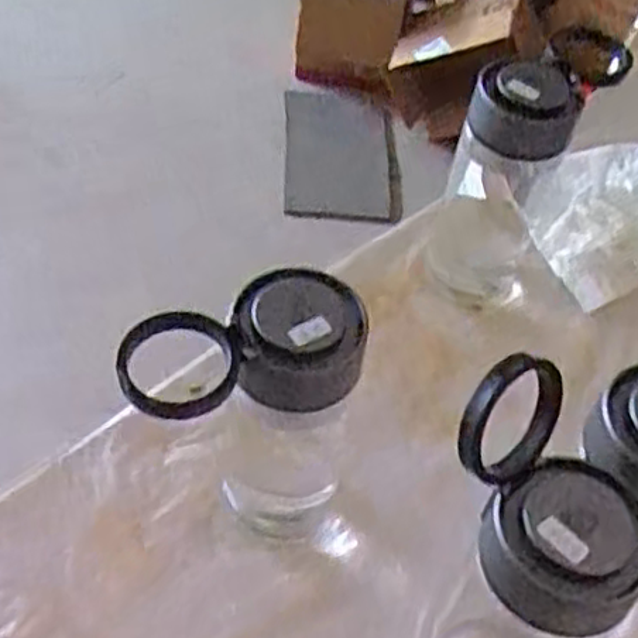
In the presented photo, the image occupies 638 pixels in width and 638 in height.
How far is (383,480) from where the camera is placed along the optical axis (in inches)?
22.66

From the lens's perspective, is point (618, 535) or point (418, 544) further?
point (418, 544)

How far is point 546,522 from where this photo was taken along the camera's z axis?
37.4 cm

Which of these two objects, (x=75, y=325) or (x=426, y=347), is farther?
(x=75, y=325)

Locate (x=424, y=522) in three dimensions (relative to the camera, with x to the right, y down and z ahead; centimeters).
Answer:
(6.4, 12.5, 56.1)

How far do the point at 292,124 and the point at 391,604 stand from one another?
62.67 inches

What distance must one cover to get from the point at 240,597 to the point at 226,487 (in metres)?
0.07

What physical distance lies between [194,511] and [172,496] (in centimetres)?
1.7

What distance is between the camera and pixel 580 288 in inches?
27.65

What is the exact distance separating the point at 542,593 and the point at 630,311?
36.2 cm

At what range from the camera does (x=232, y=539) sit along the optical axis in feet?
1.77

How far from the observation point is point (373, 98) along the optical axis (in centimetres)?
195.0

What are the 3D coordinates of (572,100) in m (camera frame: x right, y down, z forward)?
(0.158, -0.136, 0.562)

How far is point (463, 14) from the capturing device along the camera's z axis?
187.4cm

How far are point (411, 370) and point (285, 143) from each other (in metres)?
1.46

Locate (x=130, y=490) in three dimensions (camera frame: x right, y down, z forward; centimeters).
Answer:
(-11.6, 10.5, 55.2)

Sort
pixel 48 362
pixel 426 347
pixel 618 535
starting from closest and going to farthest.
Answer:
pixel 618 535 < pixel 426 347 < pixel 48 362

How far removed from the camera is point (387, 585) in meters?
0.54

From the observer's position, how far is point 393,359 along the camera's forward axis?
0.65 meters

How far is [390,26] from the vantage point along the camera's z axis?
1.90 metres

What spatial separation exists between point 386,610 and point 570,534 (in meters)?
0.19

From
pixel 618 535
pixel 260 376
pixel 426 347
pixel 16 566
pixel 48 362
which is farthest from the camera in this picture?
pixel 48 362

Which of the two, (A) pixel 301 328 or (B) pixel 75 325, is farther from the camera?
(B) pixel 75 325
